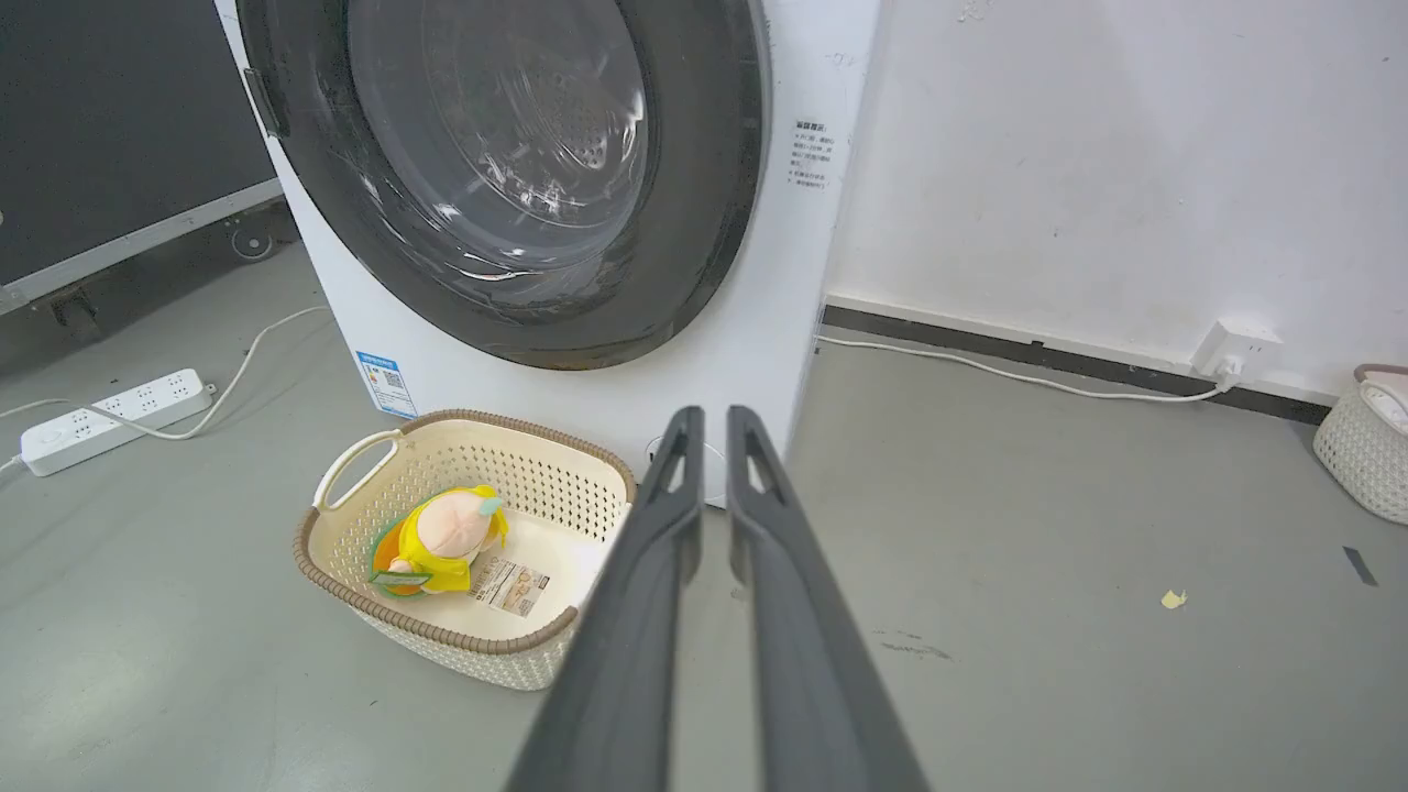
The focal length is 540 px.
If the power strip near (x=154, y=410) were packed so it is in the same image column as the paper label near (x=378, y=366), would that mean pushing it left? no
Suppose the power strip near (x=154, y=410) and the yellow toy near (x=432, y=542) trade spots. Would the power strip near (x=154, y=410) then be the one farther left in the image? no
